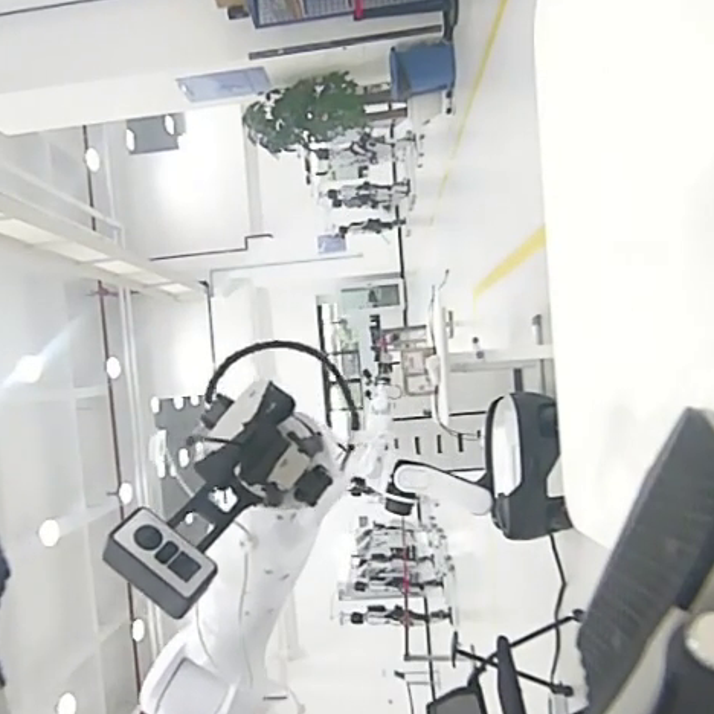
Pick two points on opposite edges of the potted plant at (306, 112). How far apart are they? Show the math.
Physical size ≈ 108.7 cm
Endpoints: (246, 127), (362, 99)
Size in pixels = sqrt((362 - 246)^2 + (127 - 99)^2) = 119 px
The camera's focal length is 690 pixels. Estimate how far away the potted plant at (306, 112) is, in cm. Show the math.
Distance = focal length * physical size / size in pixels = 690 * 108.7 / 119 = 630.3 cm
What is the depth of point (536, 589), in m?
3.746
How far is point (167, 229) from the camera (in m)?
8.835
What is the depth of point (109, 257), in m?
8.521
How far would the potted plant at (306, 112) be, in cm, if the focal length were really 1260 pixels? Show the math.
Distance = focal length * physical size / size in pixels = 1260 * 108.7 / 119 = 1150.9 cm
